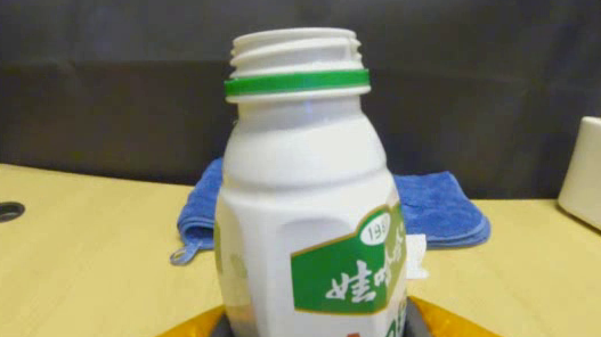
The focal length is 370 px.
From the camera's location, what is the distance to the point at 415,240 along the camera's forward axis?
325 millimetres

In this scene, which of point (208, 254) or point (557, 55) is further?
point (557, 55)

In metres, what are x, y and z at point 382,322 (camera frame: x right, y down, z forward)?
(0.023, 0.051, 0.094)

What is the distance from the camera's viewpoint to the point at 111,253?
299 millimetres

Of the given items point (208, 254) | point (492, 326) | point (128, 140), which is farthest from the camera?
point (128, 140)

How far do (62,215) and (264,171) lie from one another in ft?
1.244

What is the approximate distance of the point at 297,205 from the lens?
0.277ft

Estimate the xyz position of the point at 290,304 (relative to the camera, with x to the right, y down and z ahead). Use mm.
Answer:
(-3, 40, 88)

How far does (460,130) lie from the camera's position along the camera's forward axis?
46.4 cm

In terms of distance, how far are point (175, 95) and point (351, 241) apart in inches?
15.87

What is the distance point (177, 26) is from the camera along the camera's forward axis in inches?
15.81

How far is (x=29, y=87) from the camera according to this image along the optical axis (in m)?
0.417

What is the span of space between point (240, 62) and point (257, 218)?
4.5cm

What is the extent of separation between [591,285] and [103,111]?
2.059 ft

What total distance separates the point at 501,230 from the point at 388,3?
0.352 metres

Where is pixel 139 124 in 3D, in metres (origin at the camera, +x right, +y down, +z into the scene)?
(-0.211, -0.063, 0.442)

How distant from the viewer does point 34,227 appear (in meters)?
0.315

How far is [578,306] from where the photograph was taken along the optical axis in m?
0.238

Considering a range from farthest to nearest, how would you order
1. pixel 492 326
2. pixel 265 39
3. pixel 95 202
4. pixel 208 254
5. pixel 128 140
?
pixel 128 140 > pixel 95 202 > pixel 208 254 > pixel 492 326 > pixel 265 39

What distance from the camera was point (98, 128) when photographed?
0.442m

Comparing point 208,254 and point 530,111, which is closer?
point 208,254

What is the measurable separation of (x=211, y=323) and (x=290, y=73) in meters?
0.103
